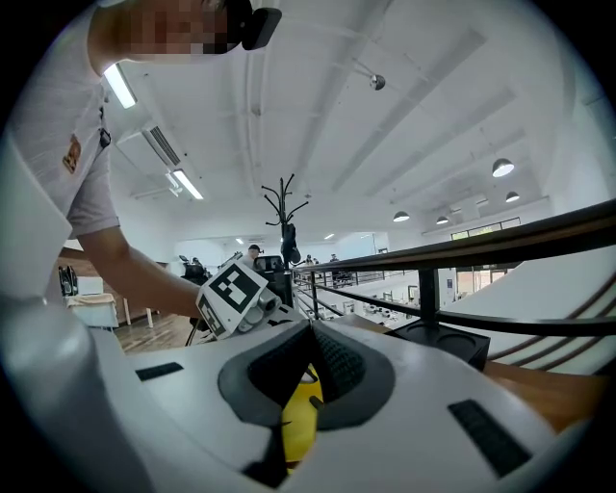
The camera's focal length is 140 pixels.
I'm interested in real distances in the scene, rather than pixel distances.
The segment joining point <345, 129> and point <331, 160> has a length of 1.10 meters.
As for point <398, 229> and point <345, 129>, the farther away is point <398, 229>.
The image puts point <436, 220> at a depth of 6.01 meters.
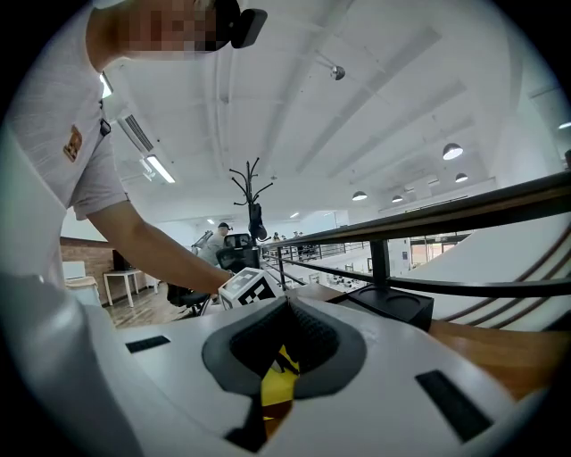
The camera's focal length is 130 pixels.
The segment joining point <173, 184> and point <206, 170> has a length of 1.62 meters.
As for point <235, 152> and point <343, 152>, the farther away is point <343, 152>.
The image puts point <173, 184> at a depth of 4.14 meters.
